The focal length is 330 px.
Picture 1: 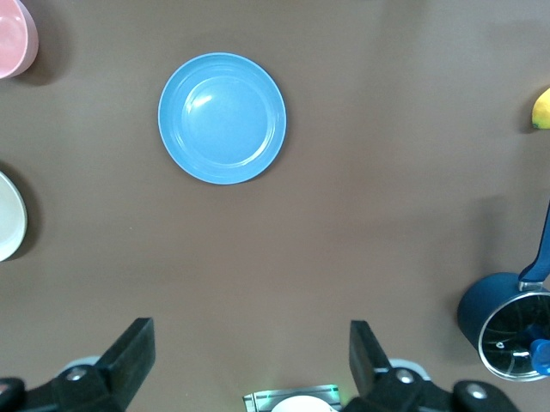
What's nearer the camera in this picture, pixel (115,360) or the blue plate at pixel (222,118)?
Pixel (115,360) is closer.
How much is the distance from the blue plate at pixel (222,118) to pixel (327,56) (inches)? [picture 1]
~7.4 inches
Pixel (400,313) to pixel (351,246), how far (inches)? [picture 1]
Roughly 6.6 inches.
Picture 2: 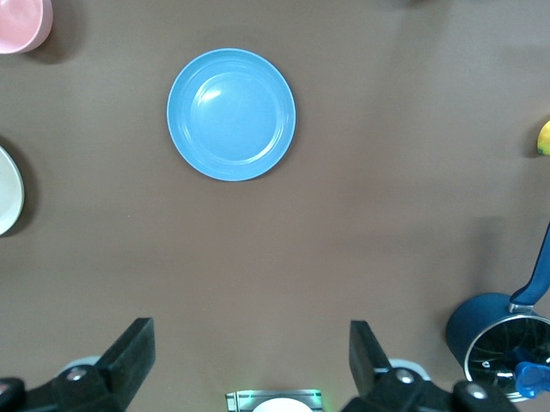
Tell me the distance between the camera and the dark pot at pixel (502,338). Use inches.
I'd say 21.2 inches.
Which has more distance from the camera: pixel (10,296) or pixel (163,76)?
Pixel (10,296) sits farther back.
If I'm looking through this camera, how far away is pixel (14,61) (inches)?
It's 20.4 inches away.
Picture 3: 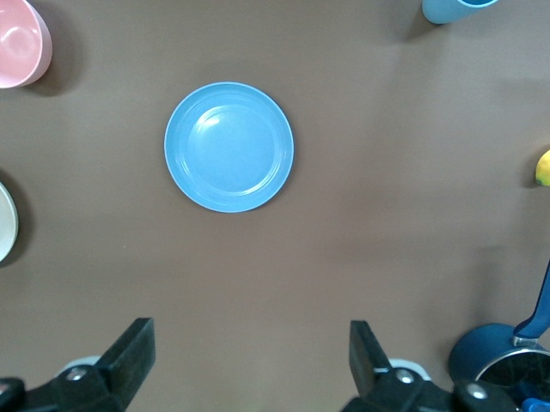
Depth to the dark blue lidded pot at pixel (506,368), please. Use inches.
Maybe 20.5 inches.
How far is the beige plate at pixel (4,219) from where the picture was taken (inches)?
I'd estimate 21.6 inches.
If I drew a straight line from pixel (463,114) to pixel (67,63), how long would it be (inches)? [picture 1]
approx 24.9 inches
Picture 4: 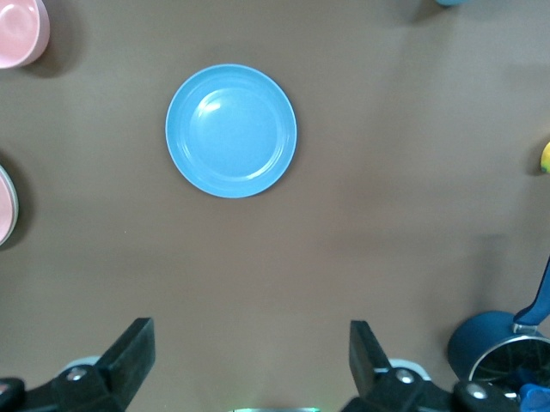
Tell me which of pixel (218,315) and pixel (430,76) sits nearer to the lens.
Pixel (430,76) is closer.
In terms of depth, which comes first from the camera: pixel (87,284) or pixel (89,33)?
The closer one is pixel (89,33).
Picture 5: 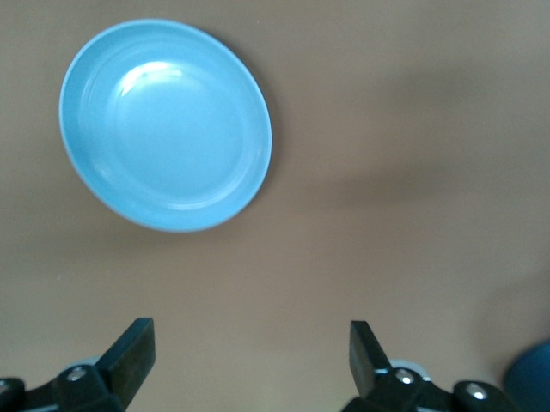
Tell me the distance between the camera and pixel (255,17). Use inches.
Close to 11.3 inches.
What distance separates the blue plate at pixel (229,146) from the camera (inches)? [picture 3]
Estimated at 20.6 inches.
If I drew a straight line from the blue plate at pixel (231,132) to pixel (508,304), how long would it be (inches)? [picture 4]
~22.5 inches
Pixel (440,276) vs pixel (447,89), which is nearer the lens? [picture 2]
Pixel (447,89) is closest.
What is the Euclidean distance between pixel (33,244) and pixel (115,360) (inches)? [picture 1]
Straight line: 24.2 inches.
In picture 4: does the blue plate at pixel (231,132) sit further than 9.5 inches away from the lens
Yes.
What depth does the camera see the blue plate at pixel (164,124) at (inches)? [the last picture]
Maybe 12.7 inches.
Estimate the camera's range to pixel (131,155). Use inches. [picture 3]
Roughly 21.1 inches from the viewpoint.
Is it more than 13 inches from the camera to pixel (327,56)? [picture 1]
Yes.
